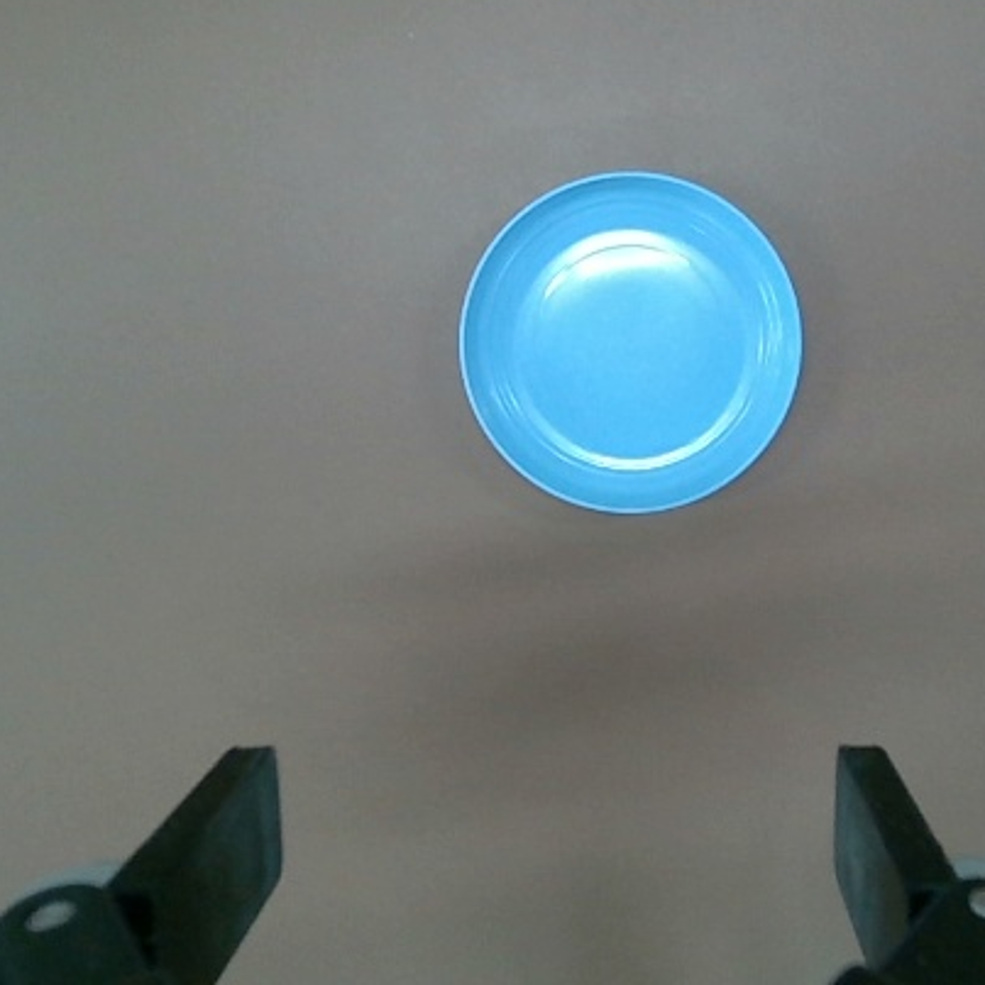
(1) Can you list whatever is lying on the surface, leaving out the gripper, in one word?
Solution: Plate
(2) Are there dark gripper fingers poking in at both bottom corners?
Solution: Yes, a dark finger shows at each bottom corner.
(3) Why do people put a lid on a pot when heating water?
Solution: A lid keeps the heat in, so the water boils sooner.
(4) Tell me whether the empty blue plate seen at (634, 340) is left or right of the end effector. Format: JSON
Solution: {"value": "right"}
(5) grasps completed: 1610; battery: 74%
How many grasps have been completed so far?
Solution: 1610 grasps have been completed so far.
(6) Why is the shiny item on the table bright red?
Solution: It's blue, not red.
